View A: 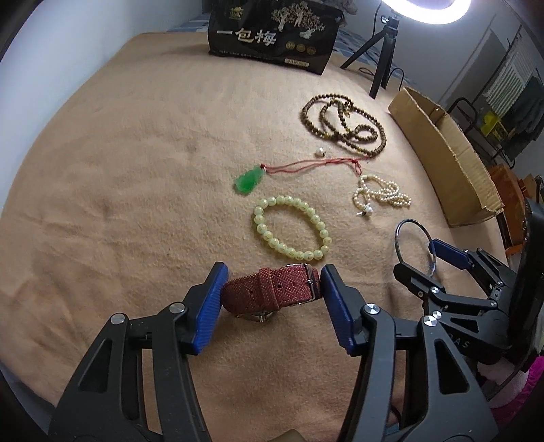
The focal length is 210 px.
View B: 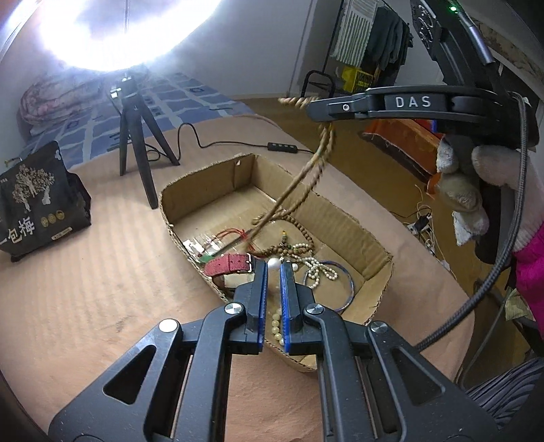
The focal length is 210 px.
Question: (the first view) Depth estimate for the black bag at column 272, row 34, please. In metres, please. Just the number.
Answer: 0.273

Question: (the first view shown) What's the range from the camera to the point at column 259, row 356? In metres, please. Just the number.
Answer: 0.121

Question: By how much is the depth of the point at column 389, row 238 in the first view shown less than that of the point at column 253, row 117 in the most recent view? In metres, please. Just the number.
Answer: 0.391

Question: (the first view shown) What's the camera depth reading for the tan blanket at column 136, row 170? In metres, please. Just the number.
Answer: 0.163

